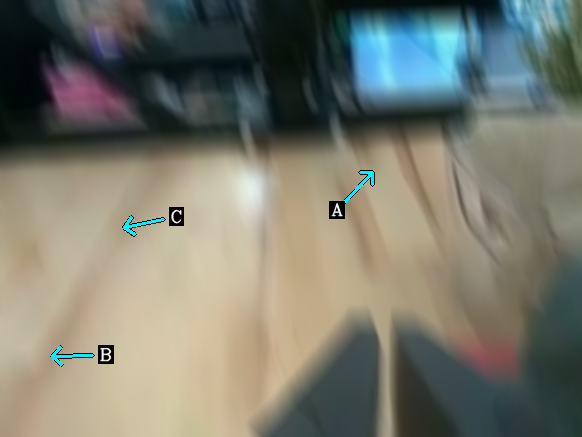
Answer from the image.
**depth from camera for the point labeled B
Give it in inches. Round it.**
About 15 in.

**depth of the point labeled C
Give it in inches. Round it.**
About 21 in.

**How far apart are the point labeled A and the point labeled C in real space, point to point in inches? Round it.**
About 10 in.

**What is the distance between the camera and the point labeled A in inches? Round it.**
About 24 in.

